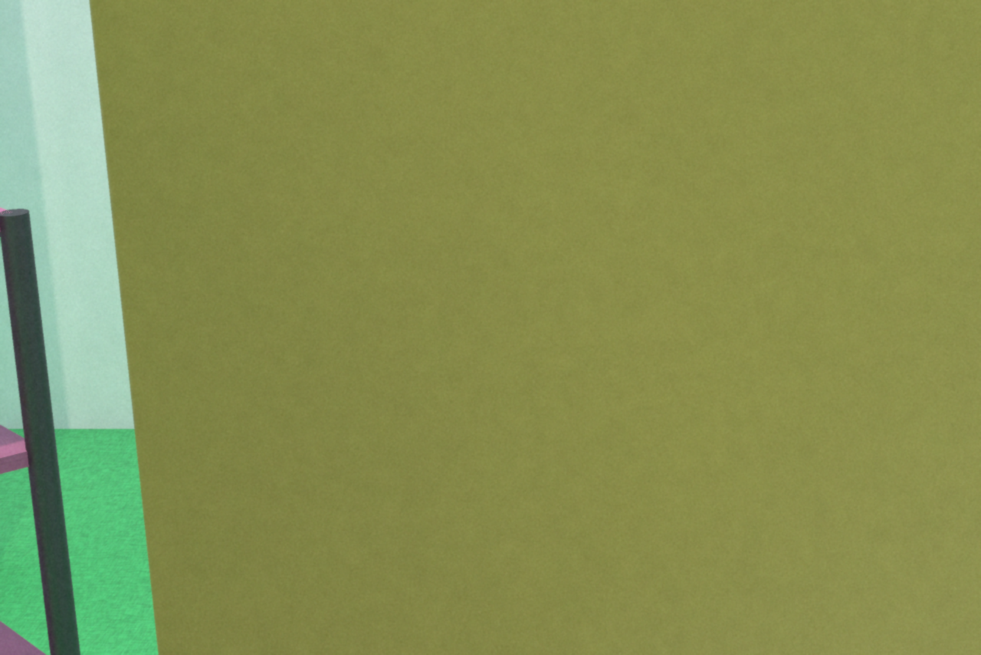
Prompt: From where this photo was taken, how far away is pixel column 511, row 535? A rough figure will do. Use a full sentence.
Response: The camera sees pixel column 511, row 535 at a depth of 24 cm.

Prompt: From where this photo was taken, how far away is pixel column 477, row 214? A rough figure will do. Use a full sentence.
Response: The camera sees pixel column 477, row 214 at a depth of 24 cm.

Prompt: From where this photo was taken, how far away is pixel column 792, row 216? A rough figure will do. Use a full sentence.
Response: The camera sees pixel column 792, row 216 at a depth of 21 cm.

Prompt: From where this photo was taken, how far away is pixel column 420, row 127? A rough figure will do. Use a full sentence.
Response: The camera sees pixel column 420, row 127 at a depth of 24 cm.

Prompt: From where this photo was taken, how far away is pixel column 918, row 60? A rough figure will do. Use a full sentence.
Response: The camera sees pixel column 918, row 60 at a depth of 20 cm.

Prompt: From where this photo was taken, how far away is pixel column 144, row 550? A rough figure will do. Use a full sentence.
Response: The camera sees pixel column 144, row 550 at a depth of 286 cm.

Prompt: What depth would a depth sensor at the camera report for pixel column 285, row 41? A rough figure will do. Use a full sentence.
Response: In this image, the depth of pixel column 285, row 41 is roughly 24 cm.

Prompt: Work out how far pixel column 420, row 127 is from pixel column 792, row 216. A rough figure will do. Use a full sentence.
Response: A string stretched from pixel column 420, row 127 to pixel column 792, row 216 would measure 4 cm.

